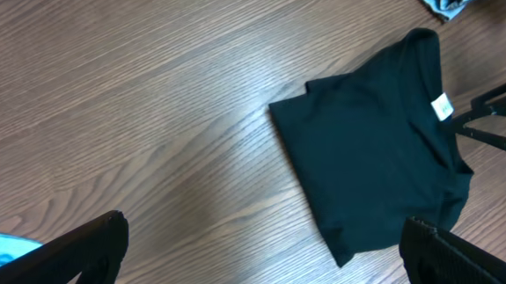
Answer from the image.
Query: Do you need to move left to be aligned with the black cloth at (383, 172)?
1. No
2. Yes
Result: 1
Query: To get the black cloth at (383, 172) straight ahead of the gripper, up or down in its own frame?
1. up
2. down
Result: 2
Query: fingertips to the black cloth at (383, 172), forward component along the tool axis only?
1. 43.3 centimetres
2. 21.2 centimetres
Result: 2
